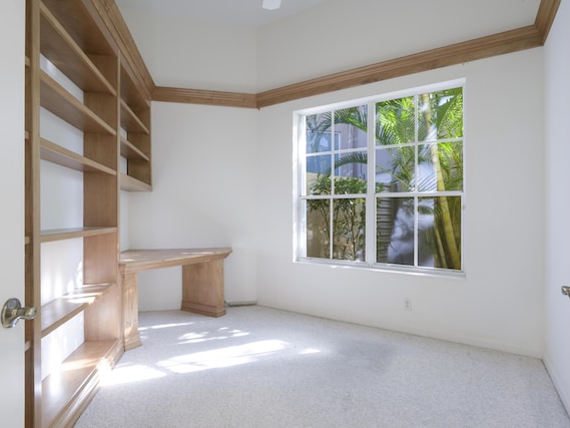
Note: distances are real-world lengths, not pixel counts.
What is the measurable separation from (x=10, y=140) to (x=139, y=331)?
285cm

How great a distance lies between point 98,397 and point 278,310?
217 cm

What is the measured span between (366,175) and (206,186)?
1.92 metres

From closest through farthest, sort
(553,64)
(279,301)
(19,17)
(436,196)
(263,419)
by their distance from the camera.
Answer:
(19,17) → (263,419) → (553,64) → (436,196) → (279,301)

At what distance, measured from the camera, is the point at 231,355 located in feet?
9.21

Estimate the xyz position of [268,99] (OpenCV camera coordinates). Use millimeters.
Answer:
(-193, -1389, 4160)

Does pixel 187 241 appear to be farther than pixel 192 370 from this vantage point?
Yes

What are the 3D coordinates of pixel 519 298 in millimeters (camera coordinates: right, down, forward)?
(1901, 682, 2741)

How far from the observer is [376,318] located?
342 cm

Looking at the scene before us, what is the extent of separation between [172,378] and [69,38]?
224 cm

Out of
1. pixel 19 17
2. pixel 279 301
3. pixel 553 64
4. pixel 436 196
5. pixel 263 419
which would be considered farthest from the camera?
pixel 279 301

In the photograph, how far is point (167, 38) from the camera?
13.4 ft

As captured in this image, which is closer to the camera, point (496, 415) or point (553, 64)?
point (496, 415)

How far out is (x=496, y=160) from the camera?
2.83m

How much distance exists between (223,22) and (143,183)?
222 centimetres

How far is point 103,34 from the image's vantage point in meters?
2.43

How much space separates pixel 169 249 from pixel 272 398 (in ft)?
7.93

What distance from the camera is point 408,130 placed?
11.1ft

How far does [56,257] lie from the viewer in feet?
7.68

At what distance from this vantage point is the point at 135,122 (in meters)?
3.58

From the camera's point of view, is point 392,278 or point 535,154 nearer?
point 535,154

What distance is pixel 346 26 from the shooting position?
364 centimetres

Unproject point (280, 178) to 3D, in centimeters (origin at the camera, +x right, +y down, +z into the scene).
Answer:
(-5, -42, 410)
